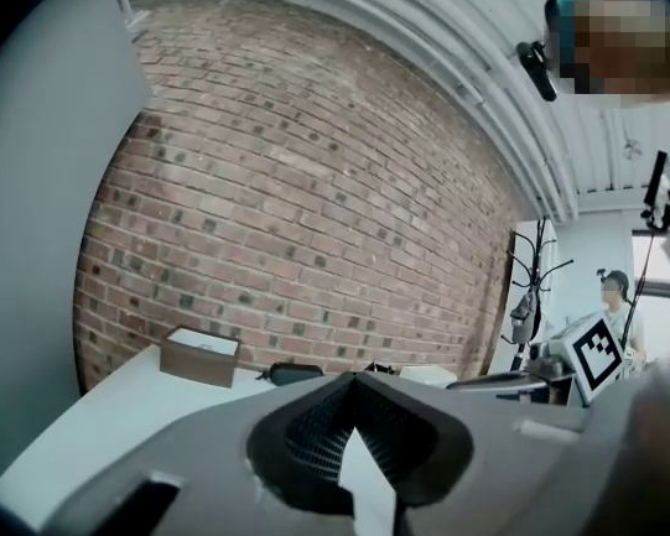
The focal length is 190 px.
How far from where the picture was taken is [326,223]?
0.62 metres

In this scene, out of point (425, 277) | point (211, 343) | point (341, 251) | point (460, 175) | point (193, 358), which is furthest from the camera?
point (460, 175)

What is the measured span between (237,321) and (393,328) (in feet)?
1.91

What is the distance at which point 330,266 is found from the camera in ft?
2.07

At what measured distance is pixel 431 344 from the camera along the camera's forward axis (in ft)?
2.66

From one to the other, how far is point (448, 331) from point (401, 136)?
3.282ft

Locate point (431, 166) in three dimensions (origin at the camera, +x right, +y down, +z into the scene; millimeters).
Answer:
(463, -510, 795)

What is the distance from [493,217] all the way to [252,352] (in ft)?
5.13

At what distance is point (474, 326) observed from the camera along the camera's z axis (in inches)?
37.43

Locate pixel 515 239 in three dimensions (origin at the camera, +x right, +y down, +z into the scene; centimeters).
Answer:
(138.6, -25.0, 107.2)

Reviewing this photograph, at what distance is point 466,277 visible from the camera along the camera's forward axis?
2.946ft

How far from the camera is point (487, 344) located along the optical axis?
1.03 meters

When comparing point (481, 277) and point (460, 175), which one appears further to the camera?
point (481, 277)

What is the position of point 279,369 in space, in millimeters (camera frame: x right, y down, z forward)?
(-165, 289, 486)

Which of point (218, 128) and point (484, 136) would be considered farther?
point (484, 136)

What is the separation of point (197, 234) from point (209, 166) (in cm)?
21.4

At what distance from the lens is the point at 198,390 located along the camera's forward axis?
35.1 cm

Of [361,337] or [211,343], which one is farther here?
[361,337]

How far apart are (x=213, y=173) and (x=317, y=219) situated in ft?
1.18

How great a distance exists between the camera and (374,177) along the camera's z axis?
0.68m

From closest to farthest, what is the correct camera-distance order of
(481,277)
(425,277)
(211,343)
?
(211,343), (425,277), (481,277)

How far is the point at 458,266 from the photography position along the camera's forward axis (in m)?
0.87

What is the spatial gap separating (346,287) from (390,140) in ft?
2.17
